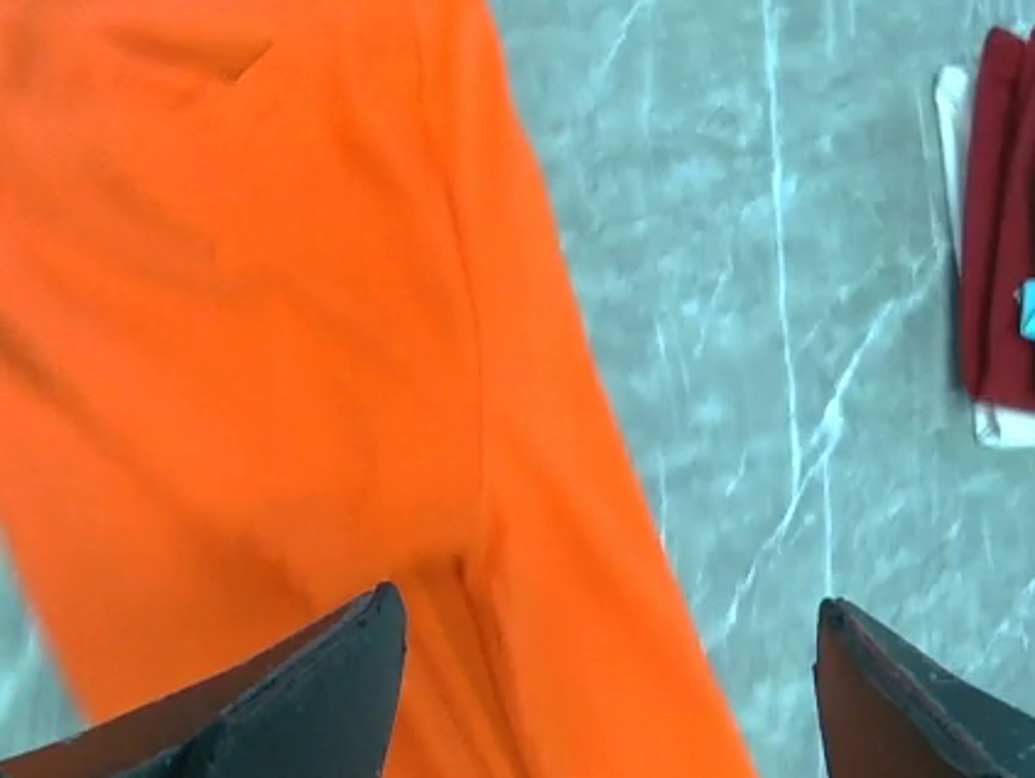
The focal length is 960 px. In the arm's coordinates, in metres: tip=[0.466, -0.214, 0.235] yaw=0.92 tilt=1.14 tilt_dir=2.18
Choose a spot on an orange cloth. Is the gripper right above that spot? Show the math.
Orange cloth: pixel (234, 349)
Spot straight below the gripper: (289, 636)
Offset right in the picture: about -0.026 m
Offset up in the picture: about 0.095 m
Picture right, in the arm's axes = (cos(yaw), sin(yaw)) = (cos(0.92), sin(0.92)) = (0.606, 0.796)
Picture up, in the arm's axes = (-sin(yaw), cos(yaw)) = (-0.796, 0.606)
Move = offset right * picture right + offset up * picture up = -0.026 * (0.606, 0.796) + 0.095 * (-0.796, 0.606) = (-0.091, 0.037) m
New position = tip + move = (0.466, -0.214) + (-0.091, 0.037) = (0.375, -0.177) m
Distance to move = sqrt((-0.091)^2 + 0.037^2) = 0.098 m
Lined up (within 0.02 m)? 0.098 >= 0.02, so no
